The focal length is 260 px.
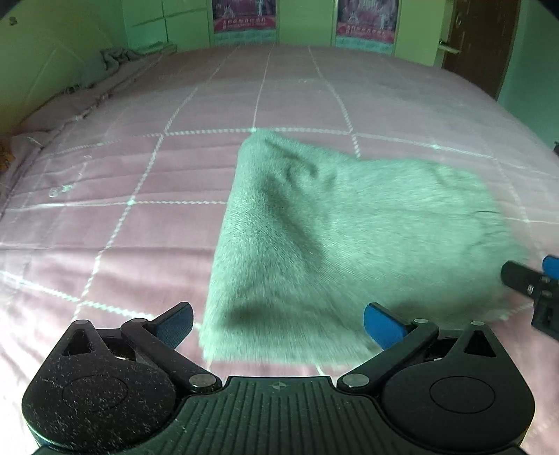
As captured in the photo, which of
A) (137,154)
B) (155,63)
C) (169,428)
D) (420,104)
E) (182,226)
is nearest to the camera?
(169,428)

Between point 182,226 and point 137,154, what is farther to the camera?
point 137,154

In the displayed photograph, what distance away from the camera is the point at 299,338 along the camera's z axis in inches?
7.17

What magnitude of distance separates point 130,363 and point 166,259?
8.04 inches

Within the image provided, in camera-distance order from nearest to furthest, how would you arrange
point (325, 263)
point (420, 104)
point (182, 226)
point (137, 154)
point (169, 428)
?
point (169, 428) → point (325, 263) → point (182, 226) → point (137, 154) → point (420, 104)

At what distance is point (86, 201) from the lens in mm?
301

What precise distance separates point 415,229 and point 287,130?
261 mm

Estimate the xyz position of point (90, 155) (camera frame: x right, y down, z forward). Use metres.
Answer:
(-0.350, -0.160, 0.365)

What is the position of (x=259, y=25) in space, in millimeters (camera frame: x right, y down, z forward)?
(-128, -1273, 1127)

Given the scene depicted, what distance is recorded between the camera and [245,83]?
21.64 inches

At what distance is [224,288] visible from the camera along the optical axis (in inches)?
7.72

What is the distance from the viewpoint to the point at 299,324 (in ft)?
0.613

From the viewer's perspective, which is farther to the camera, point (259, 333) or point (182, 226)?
point (182, 226)

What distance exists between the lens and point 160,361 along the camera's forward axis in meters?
0.068

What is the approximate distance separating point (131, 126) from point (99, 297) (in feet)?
1.213

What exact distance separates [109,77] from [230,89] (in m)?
0.582

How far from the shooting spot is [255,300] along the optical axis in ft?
0.622

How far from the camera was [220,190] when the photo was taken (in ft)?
1.022

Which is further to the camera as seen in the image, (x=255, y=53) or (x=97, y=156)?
(x=255, y=53)

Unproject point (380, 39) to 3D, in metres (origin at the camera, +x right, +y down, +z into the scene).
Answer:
(0.620, -1.267, 1.171)

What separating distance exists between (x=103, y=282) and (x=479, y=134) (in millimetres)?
813

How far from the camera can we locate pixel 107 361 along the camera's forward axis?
5.9 centimetres

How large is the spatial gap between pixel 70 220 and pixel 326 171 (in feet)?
1.158
